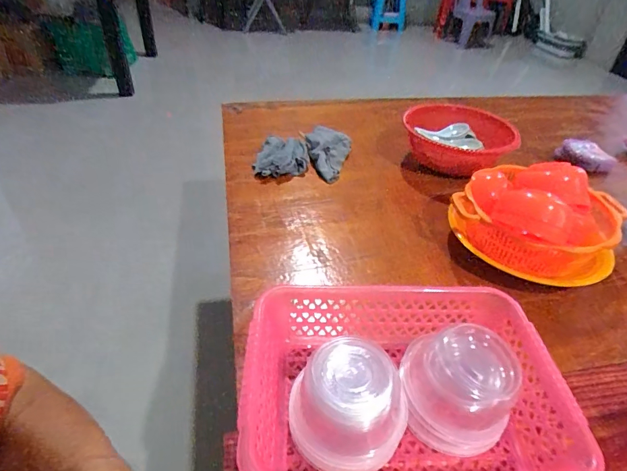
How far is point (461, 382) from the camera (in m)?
0.36
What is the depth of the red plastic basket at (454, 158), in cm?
84.6
